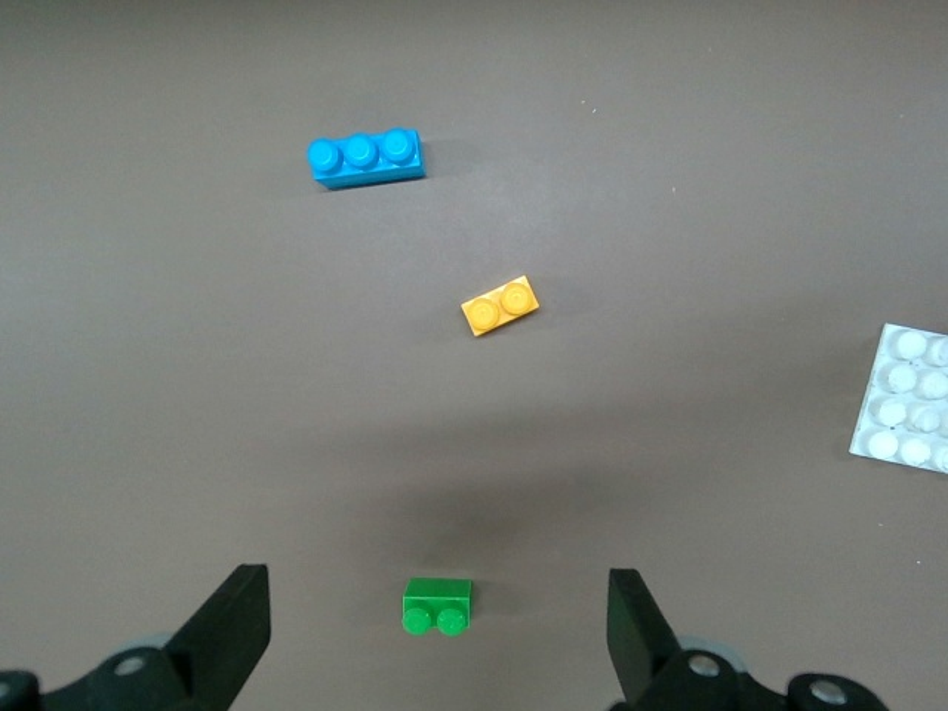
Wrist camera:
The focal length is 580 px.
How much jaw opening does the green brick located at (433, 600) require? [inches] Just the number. 2.4
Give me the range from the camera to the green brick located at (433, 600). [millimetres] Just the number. 530
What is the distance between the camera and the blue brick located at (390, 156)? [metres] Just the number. 0.479
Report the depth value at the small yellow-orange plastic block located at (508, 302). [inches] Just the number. 19.5
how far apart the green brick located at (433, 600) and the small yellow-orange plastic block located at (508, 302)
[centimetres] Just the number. 28.2
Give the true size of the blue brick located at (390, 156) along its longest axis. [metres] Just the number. 0.093
